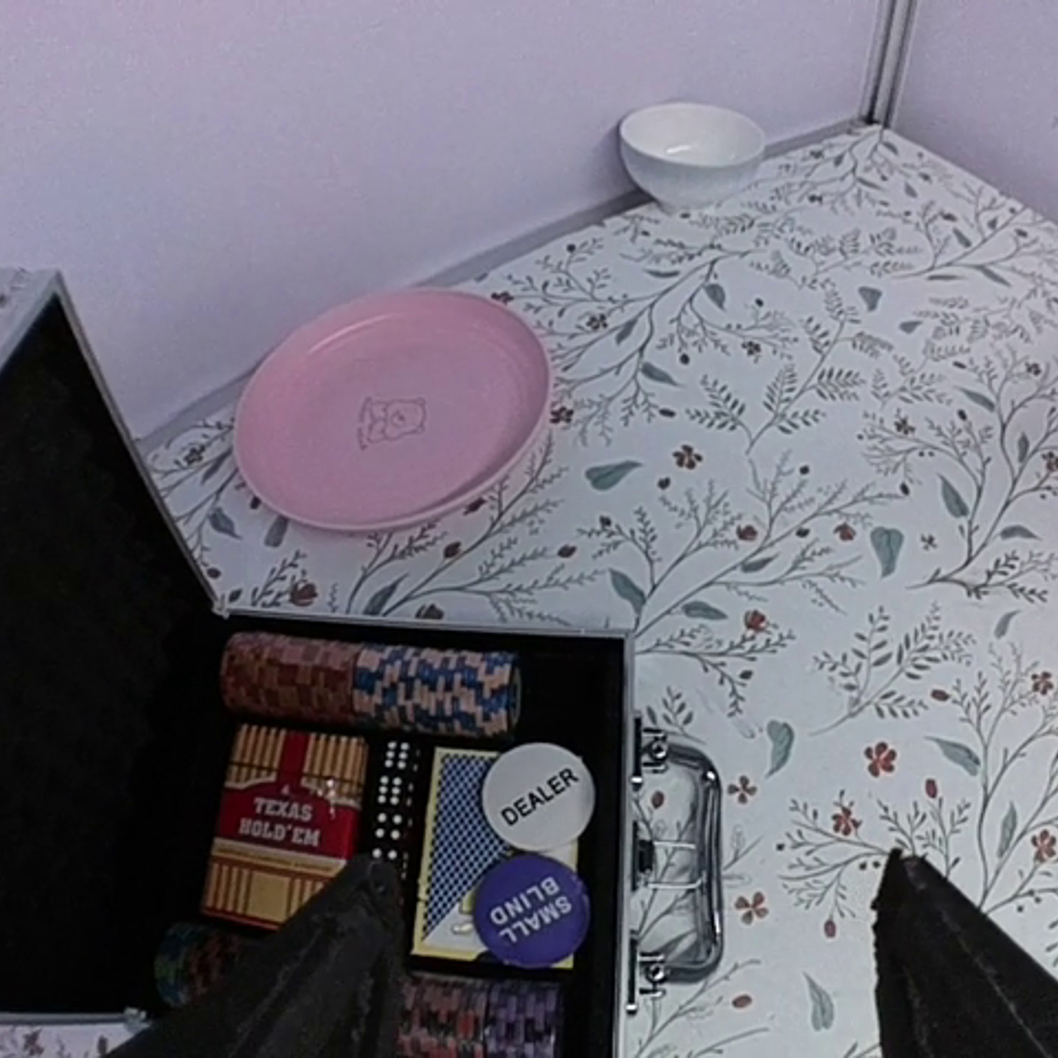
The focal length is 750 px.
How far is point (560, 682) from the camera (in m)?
0.33
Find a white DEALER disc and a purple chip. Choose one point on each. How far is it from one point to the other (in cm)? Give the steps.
White DEALER disc: at (538, 787), depth ≈ 29.3 cm
Purple chip: at (534, 902), depth ≈ 26.5 cm
Gap across the image ≈ 3.9 cm
Depth gap = 29.3 − 26.5 = 2.8 cm
Total distance = √(gap across the image² + depth gap²) = √(3.9² + 2.8²) = 4.8 cm
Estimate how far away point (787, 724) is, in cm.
34.1
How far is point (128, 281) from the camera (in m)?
0.38
